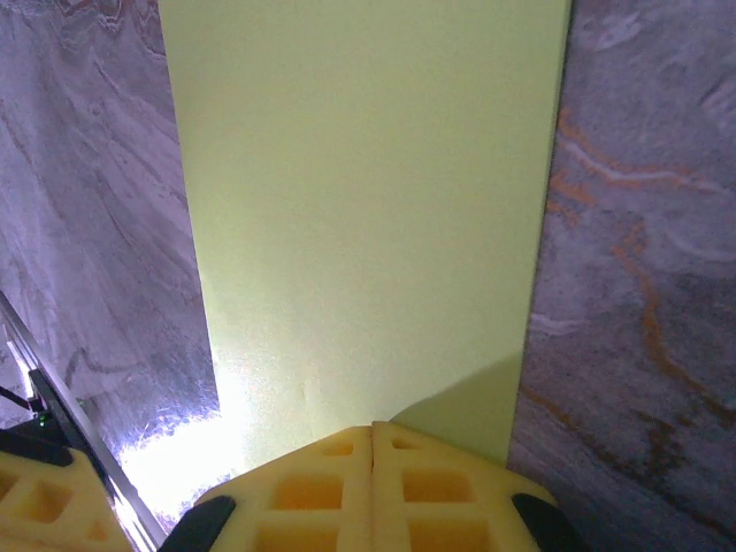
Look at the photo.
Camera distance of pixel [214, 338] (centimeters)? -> 14.0 cm
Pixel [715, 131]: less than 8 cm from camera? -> yes
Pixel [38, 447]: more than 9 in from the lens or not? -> no
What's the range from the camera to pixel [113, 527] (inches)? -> 4.5 in
